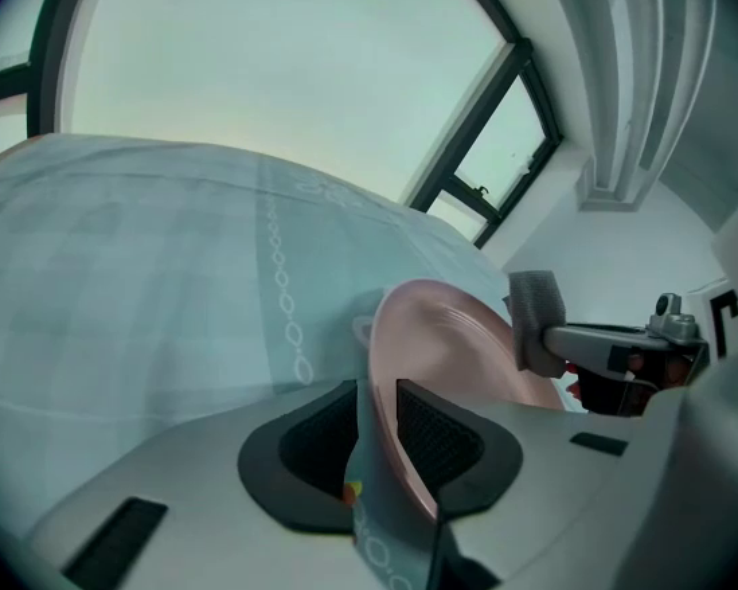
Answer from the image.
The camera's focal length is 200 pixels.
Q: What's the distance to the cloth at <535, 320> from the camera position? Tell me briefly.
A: About 15cm.
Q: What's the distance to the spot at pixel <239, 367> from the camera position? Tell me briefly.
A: About 10cm.
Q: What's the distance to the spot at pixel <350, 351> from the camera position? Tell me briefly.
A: About 15cm.
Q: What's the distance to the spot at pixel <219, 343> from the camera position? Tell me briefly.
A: About 11cm.
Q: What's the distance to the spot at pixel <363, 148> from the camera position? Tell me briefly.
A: About 73cm.
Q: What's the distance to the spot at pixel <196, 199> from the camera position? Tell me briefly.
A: About 17cm.
